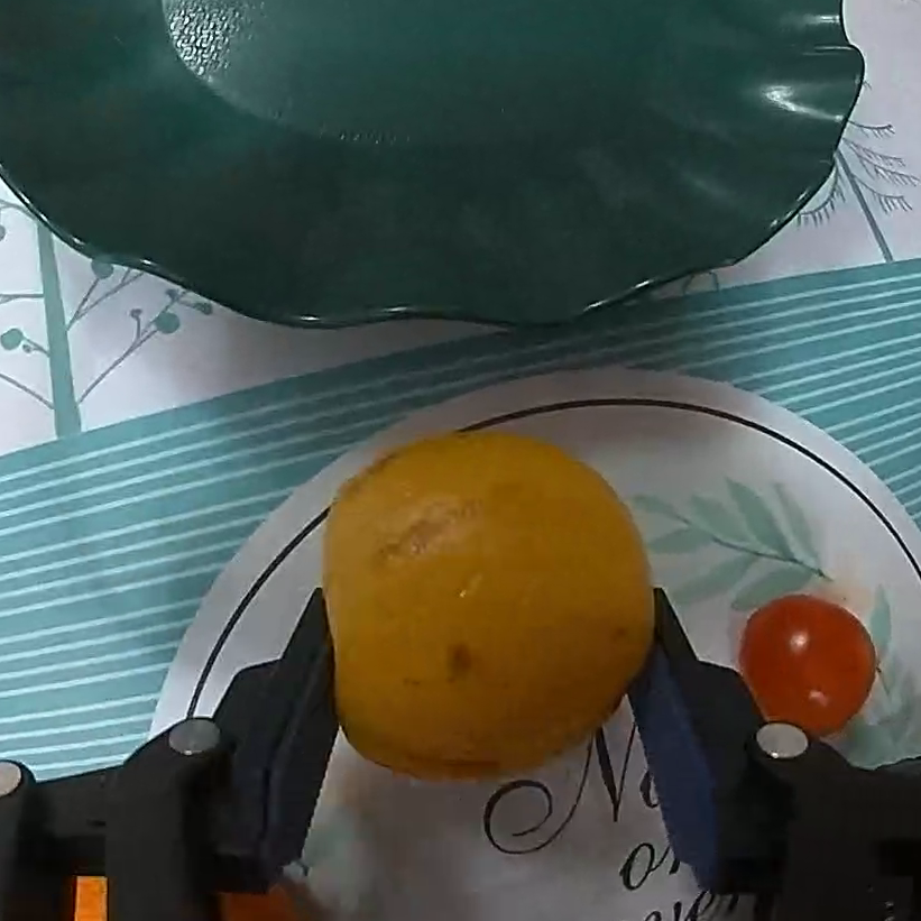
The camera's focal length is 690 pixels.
Edge to edge, how wide is the round brownish-yellow fruit located at (485, 577)?
A. 9.7 centimetres
B. 4.7 centimetres
B

Can you tell me which is farther away, the round brownish-yellow fruit located at (485, 577) or the dark green scalloped plate located at (404, 30)?
A. the dark green scalloped plate
B. the round brownish-yellow fruit
A

